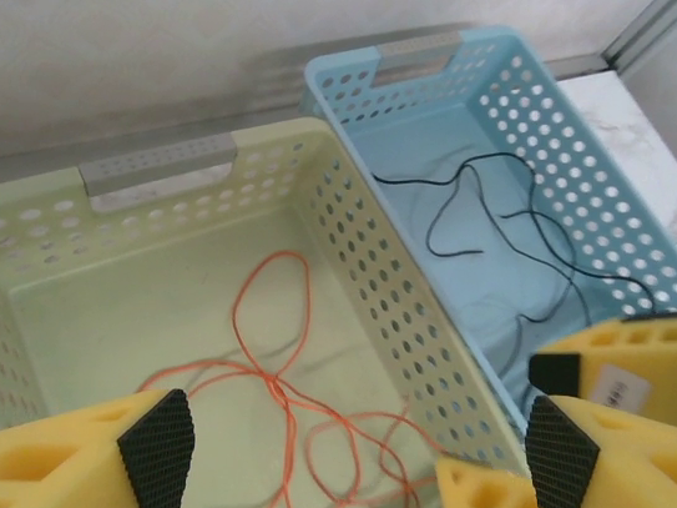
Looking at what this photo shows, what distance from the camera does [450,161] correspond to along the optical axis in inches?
16.72

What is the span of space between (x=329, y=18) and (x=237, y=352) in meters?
0.238

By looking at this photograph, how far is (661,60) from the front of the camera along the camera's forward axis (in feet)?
1.926

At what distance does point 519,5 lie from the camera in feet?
1.432

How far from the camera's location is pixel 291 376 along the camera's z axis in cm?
30.8

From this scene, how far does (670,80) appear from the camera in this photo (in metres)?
0.586

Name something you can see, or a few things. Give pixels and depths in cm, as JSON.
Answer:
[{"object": "blue basket", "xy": [458, 71], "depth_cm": 40.5}, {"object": "green basket", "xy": [160, 171], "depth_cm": 26.1}]

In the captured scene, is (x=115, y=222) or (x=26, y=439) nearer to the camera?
(x=26, y=439)

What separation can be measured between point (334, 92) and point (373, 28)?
7.7 centimetres

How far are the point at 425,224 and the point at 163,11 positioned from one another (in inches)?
9.09

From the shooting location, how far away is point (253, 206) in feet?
1.105

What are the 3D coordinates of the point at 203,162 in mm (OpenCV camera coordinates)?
(-74, -50, 272)

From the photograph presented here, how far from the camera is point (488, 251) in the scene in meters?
0.397

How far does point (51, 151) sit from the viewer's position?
339 millimetres

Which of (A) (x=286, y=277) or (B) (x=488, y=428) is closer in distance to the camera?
(B) (x=488, y=428)

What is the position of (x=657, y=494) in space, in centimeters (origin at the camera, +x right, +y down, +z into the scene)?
(4.0, 3.0, 5.8)

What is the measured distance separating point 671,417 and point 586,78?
1.666 feet

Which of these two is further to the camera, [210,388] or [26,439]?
[210,388]
